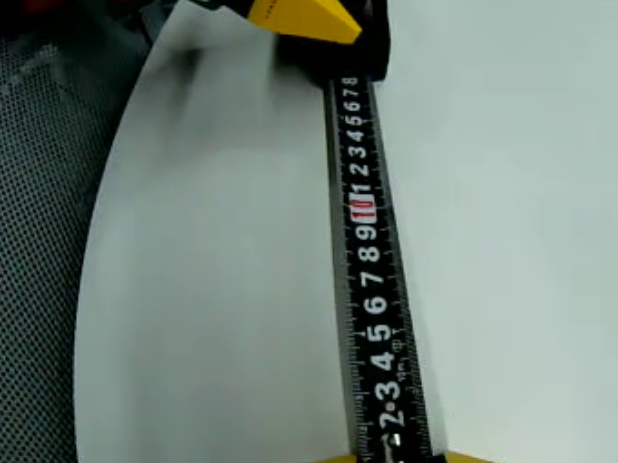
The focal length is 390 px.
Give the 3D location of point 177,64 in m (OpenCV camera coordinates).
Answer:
(-0.099, -0.118, 0.248)

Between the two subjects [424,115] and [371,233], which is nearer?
[371,233]

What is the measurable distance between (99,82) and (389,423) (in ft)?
0.936

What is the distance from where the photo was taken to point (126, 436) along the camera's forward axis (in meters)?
0.140

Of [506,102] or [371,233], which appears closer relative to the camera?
[371,233]

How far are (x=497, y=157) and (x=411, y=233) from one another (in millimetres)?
57

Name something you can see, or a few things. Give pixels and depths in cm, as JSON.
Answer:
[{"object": "blade", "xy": [366, 255], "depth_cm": 13.3}]

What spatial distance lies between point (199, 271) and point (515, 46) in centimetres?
21.7

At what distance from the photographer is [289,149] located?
0.185m

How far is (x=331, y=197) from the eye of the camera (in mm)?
162

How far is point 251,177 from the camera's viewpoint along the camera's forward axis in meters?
0.182

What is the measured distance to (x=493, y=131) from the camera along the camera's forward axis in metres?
0.166

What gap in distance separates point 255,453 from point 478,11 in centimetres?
28.1

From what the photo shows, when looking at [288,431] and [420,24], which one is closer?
[288,431]

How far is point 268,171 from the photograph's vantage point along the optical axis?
0.181 meters

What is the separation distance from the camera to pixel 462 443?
0.367ft

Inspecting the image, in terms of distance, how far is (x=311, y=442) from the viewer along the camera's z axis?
0.125 m

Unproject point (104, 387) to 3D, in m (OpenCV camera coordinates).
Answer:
(-0.100, 0.068, 0.152)
